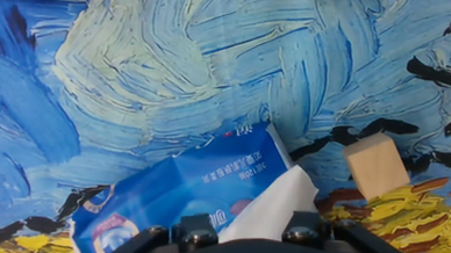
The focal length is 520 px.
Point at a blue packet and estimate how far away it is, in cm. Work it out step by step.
Position in the image: (207, 180)
Edge pixels: (76, 246), (286, 153)
Size in the image = √((286 − 76)² + (246 − 153)²) = 230 px
Real size ≈ 13.7 cm
Distance from the camera = focal length × real size ÷ size in the image = 520 × 13.7 ÷ 230 = 31.0 cm
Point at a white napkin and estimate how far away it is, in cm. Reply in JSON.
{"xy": [262, 221], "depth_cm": 28.3}
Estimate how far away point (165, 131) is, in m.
0.353
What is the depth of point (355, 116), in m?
0.355
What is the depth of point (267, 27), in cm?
35.1
